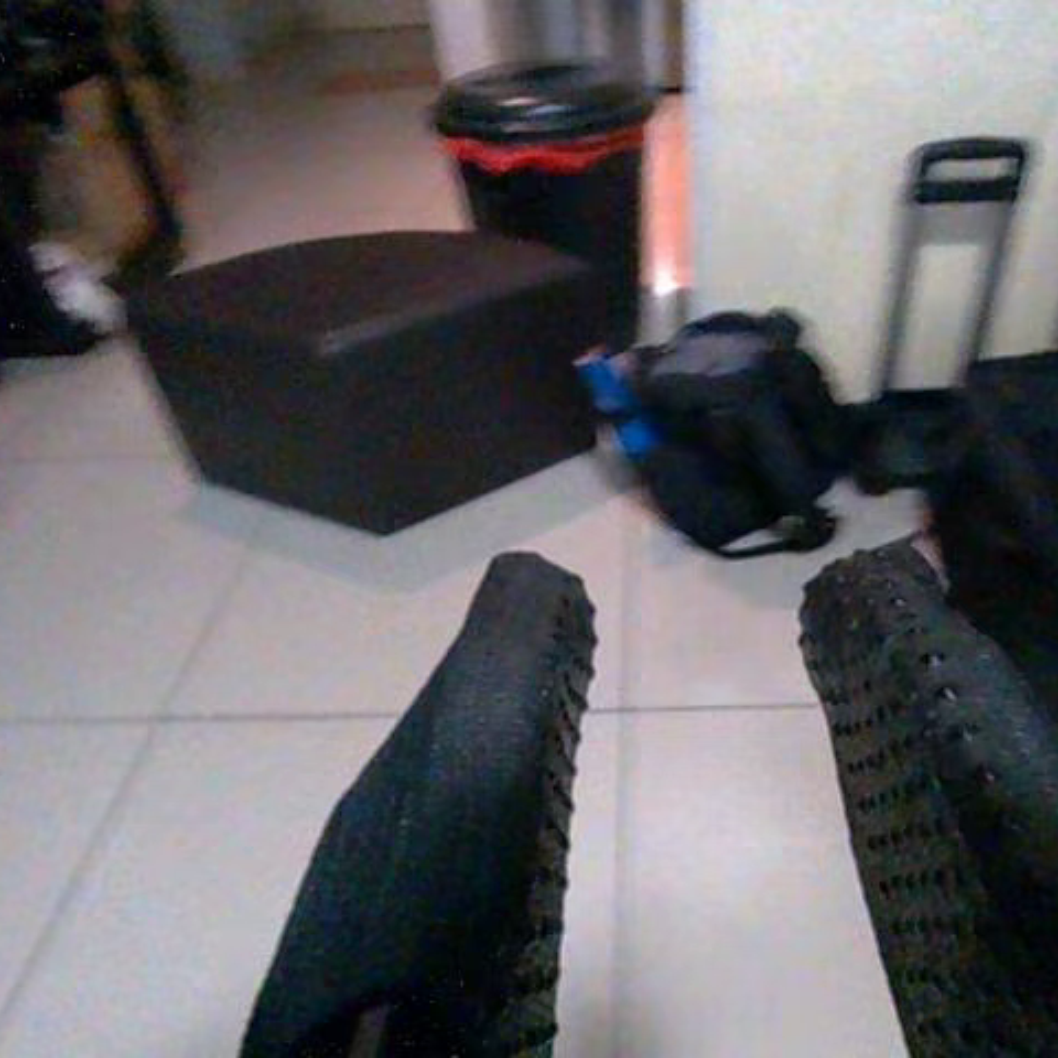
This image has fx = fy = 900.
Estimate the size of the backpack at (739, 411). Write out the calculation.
Real size: about 33.0 cm
Edges: (732, 313), (751, 557)
Size in the image = sqrt((751 - 732)^2 + (557 - 313)^2) = 245 px
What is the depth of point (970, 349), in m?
1.283
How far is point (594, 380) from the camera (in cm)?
107.7
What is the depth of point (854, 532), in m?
1.213
